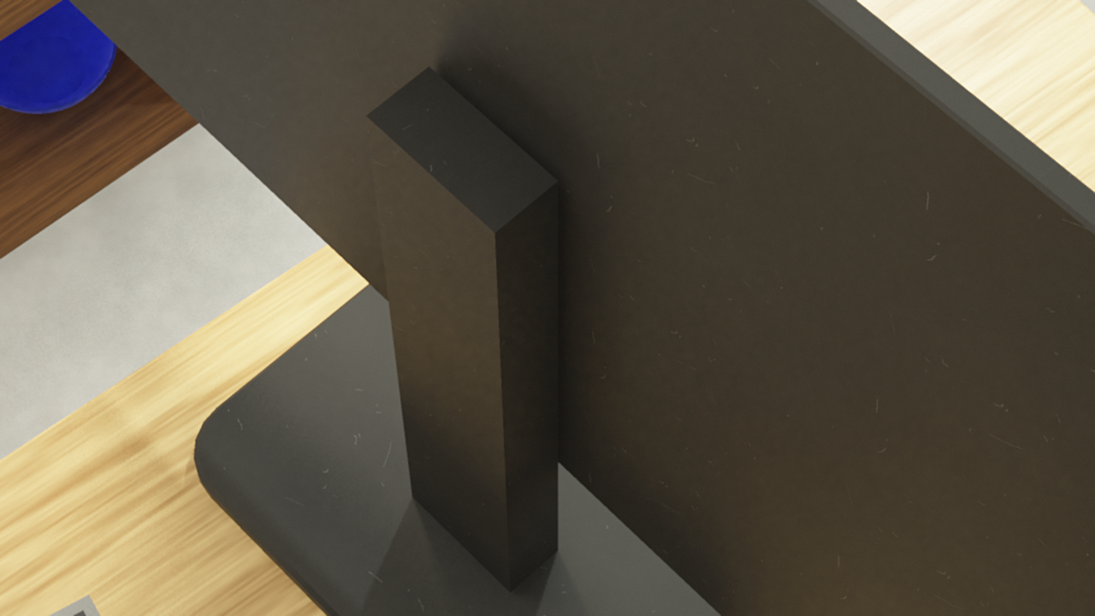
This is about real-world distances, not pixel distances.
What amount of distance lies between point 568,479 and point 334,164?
175 mm

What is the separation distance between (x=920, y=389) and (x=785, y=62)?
104 mm

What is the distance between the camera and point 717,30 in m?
0.606

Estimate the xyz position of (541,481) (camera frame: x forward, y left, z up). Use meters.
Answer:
(0.905, 0.002, -0.061)

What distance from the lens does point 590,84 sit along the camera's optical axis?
0.680m

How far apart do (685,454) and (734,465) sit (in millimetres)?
29

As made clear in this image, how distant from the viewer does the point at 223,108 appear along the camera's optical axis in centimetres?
94.2

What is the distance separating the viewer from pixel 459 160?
74.1 centimetres

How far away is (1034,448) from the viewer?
24.40 inches

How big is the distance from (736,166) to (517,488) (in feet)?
0.891

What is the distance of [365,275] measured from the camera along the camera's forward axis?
94.1 cm

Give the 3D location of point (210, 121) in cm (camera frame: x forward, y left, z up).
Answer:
(96.5, 12.7, 7.0)

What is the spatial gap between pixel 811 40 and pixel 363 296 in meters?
0.475

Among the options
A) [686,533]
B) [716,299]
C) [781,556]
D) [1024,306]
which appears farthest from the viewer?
[686,533]

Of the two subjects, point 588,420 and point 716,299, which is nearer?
point 716,299

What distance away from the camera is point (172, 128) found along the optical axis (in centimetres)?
209.0

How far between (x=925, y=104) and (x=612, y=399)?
287mm

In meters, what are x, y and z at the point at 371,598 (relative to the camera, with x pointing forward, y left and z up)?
(0.965, 0.066, -0.110)

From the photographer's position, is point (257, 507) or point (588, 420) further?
point (257, 507)

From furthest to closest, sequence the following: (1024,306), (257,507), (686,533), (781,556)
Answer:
(257,507), (686,533), (781,556), (1024,306)

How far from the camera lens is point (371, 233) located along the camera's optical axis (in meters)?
0.904

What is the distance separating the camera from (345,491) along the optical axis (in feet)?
3.236
